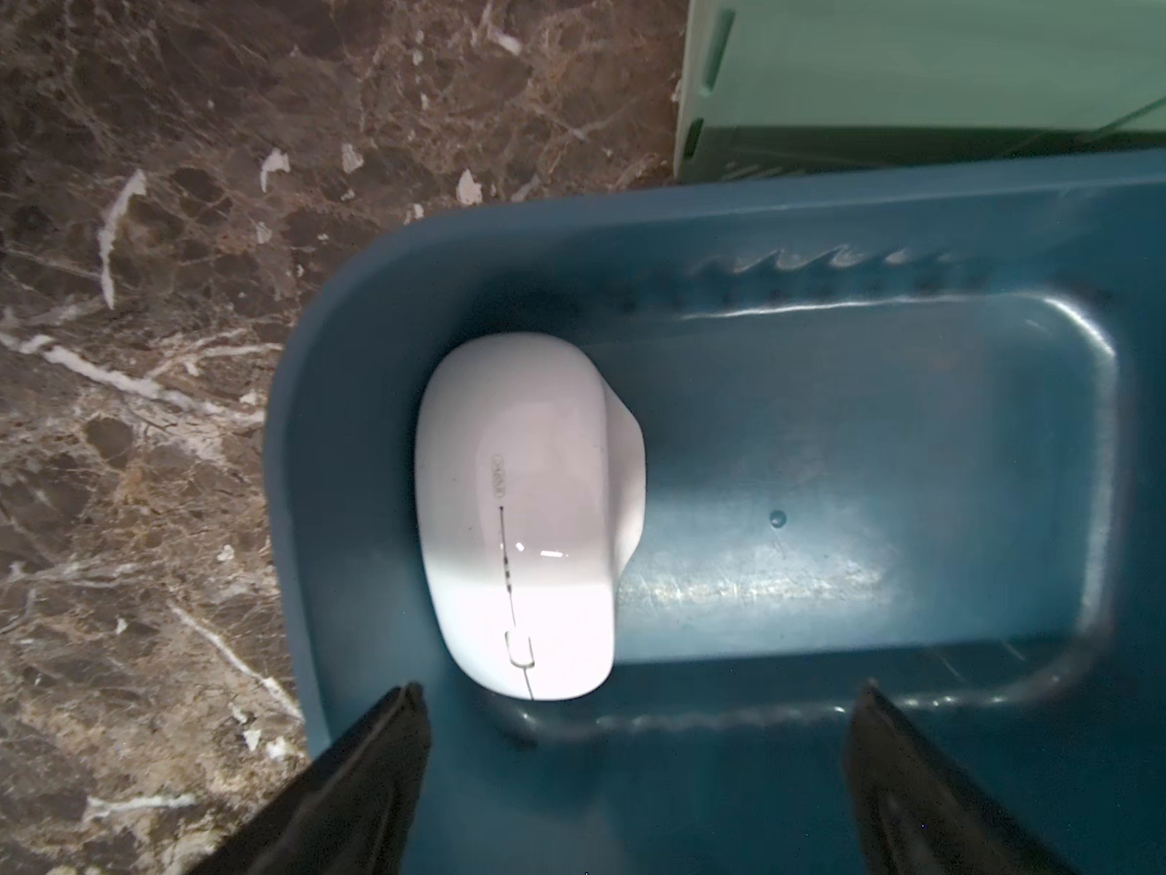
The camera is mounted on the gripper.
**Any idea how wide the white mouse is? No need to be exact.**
6 cm

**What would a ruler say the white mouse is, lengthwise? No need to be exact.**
11 cm

